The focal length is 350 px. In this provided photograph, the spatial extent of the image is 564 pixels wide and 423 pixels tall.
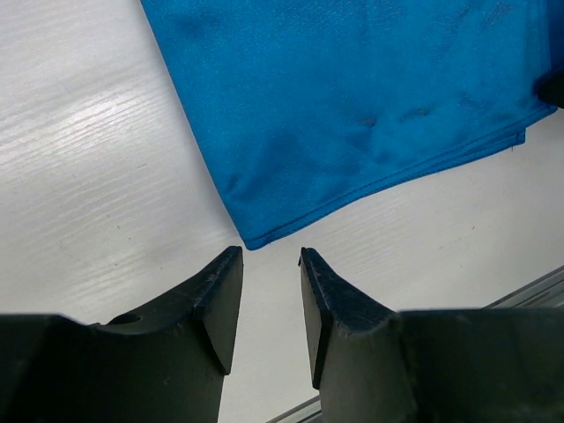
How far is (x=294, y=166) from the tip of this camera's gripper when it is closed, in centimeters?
7.5

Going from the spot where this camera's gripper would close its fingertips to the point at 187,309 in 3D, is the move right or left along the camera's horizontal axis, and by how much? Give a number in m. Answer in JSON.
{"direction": "left", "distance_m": 0.020}

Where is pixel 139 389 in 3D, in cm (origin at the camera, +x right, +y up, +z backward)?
(-2.7, -3.2, -6.4)

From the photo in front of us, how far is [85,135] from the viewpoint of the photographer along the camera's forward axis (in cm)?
17.9

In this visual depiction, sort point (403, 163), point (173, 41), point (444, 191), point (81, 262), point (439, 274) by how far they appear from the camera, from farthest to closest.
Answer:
point (439, 274), point (444, 191), point (403, 163), point (81, 262), point (173, 41)

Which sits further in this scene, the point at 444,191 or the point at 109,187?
the point at 444,191

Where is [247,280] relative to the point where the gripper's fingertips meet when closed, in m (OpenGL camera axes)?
(-0.019, -0.026, -0.078)

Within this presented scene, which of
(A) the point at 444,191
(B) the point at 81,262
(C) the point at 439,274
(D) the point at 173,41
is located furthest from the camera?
(C) the point at 439,274

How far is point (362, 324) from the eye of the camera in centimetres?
7.4

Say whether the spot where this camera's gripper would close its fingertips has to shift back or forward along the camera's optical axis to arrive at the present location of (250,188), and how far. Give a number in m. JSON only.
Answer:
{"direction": "forward", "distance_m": 0.054}

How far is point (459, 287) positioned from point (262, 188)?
0.606 ft

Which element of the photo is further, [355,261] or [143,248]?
[355,261]

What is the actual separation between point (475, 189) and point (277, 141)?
156 millimetres

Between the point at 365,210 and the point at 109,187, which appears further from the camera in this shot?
the point at 365,210

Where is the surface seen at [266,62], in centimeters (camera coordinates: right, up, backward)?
(-1.0, 8.5, -18.9)

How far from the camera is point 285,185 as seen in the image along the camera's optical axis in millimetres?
208

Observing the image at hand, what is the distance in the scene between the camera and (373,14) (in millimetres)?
195

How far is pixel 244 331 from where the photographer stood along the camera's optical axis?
237 mm

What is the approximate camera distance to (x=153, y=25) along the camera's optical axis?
0.17 meters

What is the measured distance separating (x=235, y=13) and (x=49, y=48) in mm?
92

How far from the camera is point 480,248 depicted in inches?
10.62

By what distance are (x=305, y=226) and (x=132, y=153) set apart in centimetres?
10.9

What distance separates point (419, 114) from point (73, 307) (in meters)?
0.24

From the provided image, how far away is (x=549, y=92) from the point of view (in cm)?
22.3

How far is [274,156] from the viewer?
203 mm

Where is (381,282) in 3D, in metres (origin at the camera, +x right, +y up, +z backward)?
(0.071, -0.049, -0.255)
